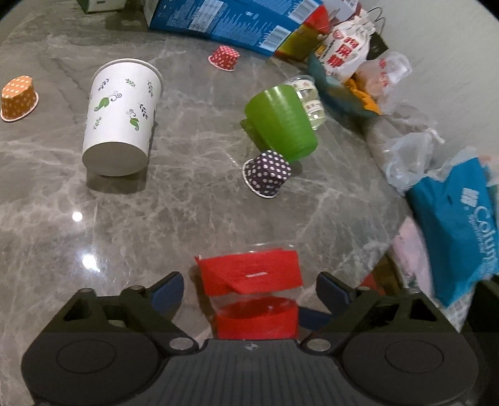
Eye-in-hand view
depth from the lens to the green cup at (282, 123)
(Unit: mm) 241 millimeters.
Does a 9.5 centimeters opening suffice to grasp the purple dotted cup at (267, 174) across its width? Yes.
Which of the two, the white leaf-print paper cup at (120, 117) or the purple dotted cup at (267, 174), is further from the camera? The purple dotted cup.
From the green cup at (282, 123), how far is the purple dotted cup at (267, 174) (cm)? 6.7 centimeters.
